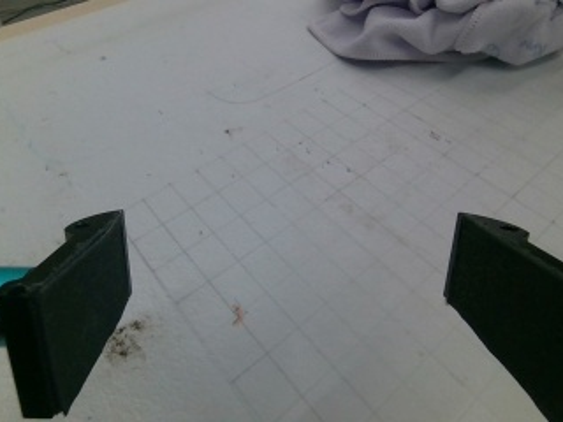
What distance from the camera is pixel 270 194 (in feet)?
0.778

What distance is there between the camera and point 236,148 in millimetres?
261

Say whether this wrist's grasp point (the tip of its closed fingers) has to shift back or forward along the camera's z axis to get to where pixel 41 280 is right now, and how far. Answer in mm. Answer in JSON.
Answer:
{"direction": "back", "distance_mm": 53}

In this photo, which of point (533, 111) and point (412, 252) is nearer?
point (412, 252)

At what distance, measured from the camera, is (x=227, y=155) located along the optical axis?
25.7 cm

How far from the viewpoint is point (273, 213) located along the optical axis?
22.8cm

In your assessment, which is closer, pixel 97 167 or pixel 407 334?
pixel 407 334

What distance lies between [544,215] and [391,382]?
14.6 cm

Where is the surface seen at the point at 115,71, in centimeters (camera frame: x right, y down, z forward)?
(-14.2, -12.0, 31.5)

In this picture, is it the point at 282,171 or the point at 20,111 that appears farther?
the point at 20,111

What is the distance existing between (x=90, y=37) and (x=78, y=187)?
197 mm

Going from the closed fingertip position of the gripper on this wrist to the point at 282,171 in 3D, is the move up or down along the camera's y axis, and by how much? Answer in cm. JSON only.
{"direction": "up", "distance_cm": 3.3}

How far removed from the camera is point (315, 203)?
0.772 feet

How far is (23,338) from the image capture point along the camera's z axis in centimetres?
5.9

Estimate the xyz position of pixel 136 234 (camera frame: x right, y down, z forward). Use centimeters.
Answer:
(-8.3, 1.4, 21.2)

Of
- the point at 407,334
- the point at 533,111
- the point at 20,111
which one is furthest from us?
the point at 533,111

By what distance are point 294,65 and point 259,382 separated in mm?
257

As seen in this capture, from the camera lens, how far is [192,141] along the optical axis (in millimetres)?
264

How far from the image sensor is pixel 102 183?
0.770ft

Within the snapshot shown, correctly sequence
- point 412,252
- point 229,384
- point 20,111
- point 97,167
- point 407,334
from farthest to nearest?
point 20,111
point 97,167
point 412,252
point 407,334
point 229,384

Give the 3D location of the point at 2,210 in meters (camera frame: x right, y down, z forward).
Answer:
(-0.169, -0.001, 0.217)

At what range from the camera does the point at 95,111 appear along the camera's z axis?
0.279 m

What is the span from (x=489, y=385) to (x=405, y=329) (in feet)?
0.132

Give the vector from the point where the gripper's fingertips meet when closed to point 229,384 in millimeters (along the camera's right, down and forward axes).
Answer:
(-23, 69, 53)

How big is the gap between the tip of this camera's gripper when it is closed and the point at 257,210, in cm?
11.6

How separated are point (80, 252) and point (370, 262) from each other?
0.541 ft
